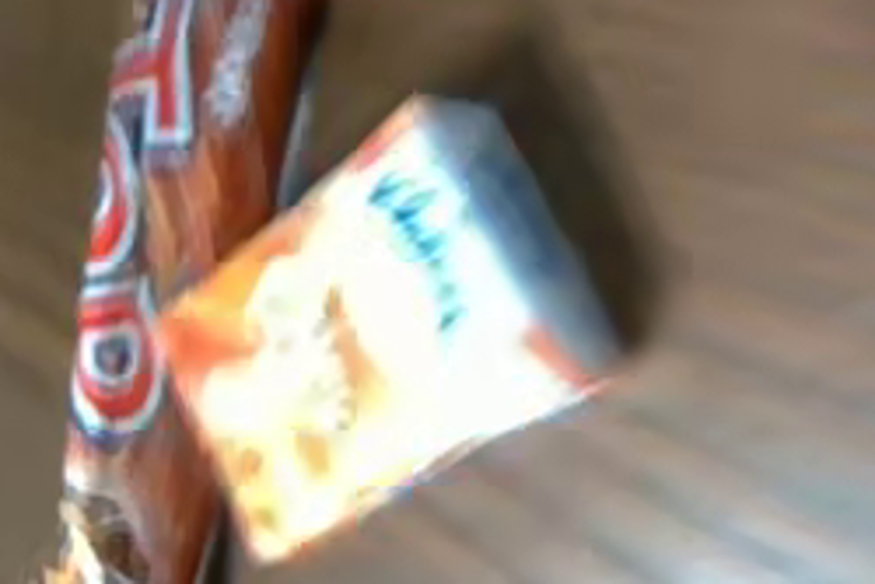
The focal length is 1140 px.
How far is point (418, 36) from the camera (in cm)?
20.6
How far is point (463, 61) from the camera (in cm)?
20.1
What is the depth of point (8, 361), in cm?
30.3
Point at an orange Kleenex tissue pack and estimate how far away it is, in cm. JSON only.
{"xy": [393, 333], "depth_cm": 18.2}
